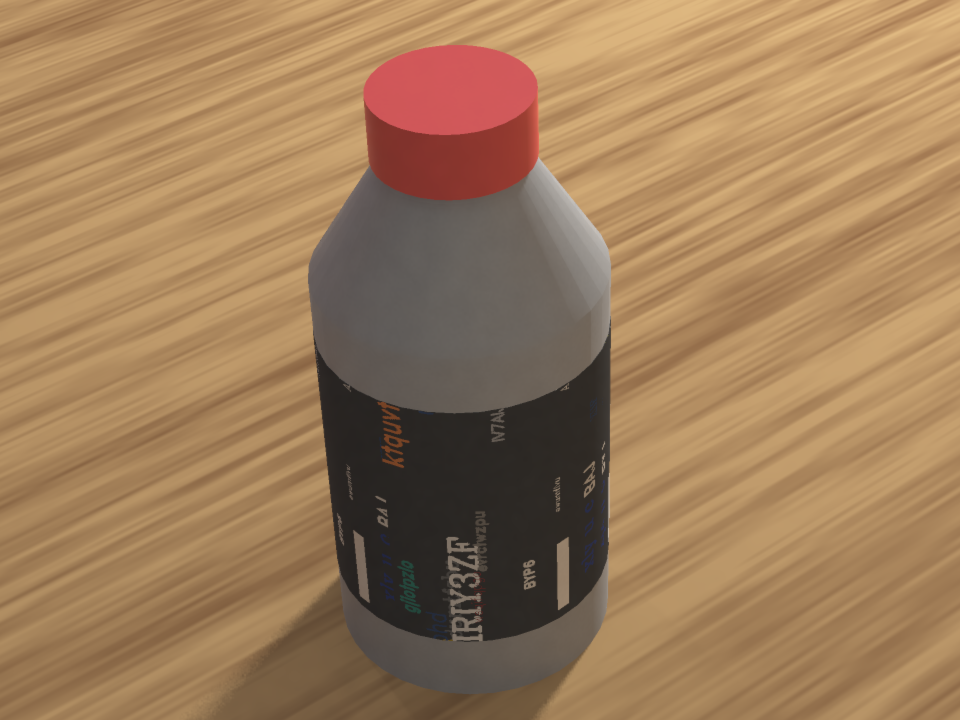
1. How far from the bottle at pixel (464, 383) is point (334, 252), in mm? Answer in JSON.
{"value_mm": 34}
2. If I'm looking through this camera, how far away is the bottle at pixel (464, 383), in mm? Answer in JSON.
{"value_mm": 349}
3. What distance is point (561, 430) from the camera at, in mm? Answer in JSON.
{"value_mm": 364}
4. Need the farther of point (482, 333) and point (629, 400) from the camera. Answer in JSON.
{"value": "point (629, 400)"}
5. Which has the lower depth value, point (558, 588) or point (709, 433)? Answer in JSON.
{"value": "point (558, 588)"}
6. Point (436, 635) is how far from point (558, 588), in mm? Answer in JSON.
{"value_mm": 25}
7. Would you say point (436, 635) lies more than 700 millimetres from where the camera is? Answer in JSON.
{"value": false}
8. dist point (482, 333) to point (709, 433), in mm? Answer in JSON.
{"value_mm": 126}
